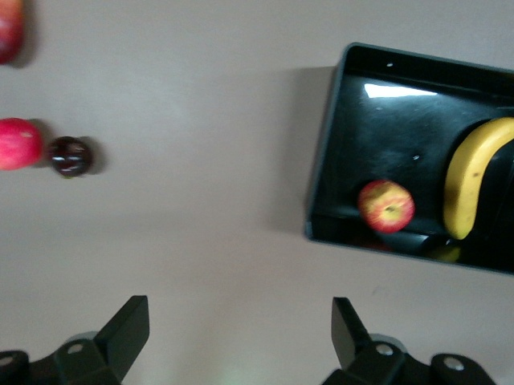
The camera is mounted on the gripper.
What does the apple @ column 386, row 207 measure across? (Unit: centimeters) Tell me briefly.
The apple @ column 386, row 207 has a width of 7.7 cm.
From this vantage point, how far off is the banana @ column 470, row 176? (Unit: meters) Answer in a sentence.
The banana @ column 470, row 176 appears at a camera distance of 0.428 m.
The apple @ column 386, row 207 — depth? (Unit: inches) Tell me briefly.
The apple @ column 386, row 207 sits 16.6 in from the camera.
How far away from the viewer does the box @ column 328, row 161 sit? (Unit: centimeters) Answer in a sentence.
From the lens, the box @ column 328, row 161 is about 47.5 cm away.
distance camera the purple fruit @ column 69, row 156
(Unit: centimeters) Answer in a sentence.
The purple fruit @ column 69, row 156 is at a depth of 44.0 cm.
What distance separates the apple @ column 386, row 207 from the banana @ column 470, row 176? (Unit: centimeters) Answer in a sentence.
The vector from the apple @ column 386, row 207 to the banana @ column 470, row 176 has a length of 12.7 cm.
